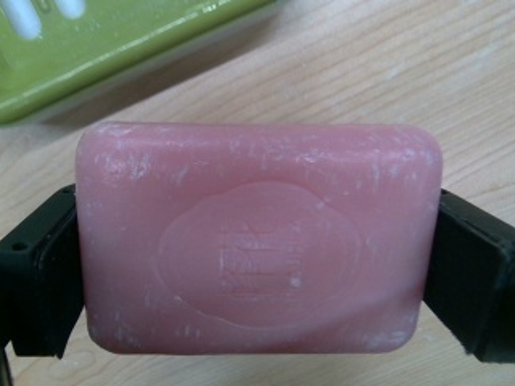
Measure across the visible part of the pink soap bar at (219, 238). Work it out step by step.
Physical span ≈ 7.3 cm
Edges: (80, 237), (429, 241)
Apparent span = √((429 − 80)² + (241 − 237)²) = 349 px
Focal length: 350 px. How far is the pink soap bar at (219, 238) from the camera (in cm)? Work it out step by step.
Distance from the camera = focal length × physical span ÷ apparent span = 350 × 7.3 ÷ 349 = 7.3 cm
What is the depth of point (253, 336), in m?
0.075
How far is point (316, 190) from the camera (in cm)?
6.7
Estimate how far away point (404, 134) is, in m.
0.067
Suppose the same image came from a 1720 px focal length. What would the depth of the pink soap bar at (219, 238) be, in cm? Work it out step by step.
Distance from the camera = focal length × physical span ÷ apparent span = 1720 × 7.3 ÷ 349 = 36.0 cm
